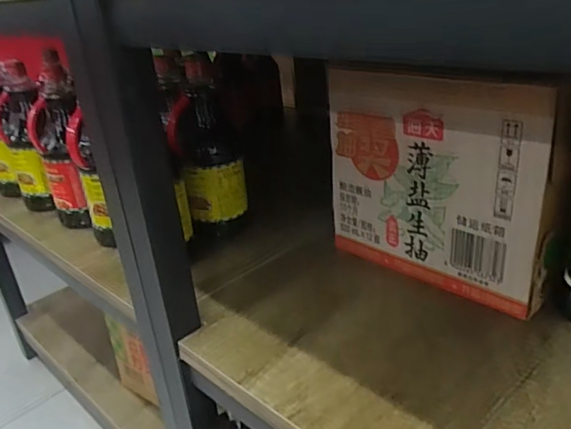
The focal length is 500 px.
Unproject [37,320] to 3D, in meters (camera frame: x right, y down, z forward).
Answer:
(-0.566, 0.241, 1.138)

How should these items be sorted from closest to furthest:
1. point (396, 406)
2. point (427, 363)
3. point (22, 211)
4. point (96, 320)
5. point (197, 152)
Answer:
1. point (396, 406)
2. point (427, 363)
3. point (197, 152)
4. point (22, 211)
5. point (96, 320)

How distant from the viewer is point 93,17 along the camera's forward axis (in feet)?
1.324

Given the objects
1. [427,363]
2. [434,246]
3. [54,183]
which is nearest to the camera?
[427,363]

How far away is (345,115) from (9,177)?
667 millimetres

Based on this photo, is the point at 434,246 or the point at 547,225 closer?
the point at 547,225

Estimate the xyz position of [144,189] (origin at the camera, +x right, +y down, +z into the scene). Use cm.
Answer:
(-13.2, -2.3, 46.8)

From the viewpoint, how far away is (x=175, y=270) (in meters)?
0.525

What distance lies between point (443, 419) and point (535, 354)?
133mm

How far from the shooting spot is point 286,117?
53.18 inches

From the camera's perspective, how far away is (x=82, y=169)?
0.701 metres

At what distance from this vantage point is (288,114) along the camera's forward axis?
1.356m

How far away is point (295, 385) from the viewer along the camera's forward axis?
1.581 feet

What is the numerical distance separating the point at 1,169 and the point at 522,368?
890mm

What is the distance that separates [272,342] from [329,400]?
10.0 cm

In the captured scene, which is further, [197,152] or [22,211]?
[22,211]

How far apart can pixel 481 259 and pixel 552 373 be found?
0.439ft

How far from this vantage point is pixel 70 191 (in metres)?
0.799

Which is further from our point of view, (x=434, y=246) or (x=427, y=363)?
(x=434, y=246)

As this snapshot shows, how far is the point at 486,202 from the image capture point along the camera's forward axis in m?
0.522

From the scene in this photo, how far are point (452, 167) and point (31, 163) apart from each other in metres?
0.682

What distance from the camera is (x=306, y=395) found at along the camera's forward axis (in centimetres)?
47.0

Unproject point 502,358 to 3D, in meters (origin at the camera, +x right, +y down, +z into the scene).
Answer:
(0.214, 0.142, 0.493)
